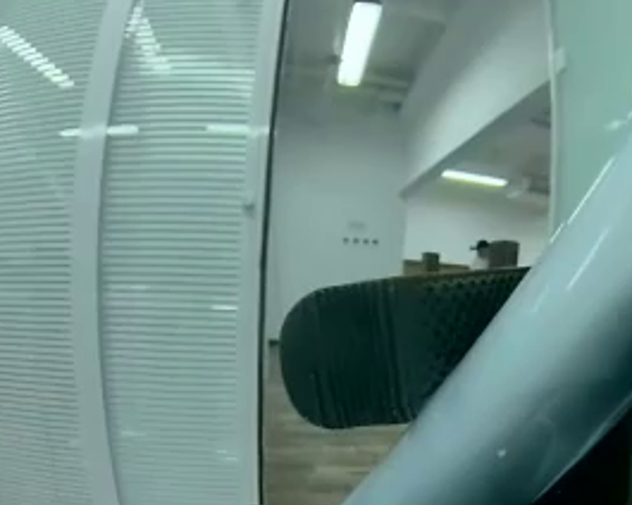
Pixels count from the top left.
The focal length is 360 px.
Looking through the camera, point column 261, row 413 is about 3 ft away.
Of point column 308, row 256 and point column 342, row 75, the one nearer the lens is point column 342, row 75.
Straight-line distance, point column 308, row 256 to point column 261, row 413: 12 ft.
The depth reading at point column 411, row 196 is 16 ft.
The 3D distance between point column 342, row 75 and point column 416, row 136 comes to 4 ft.
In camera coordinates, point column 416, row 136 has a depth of 14 ft.
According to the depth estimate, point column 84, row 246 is 3 ft from the camera.
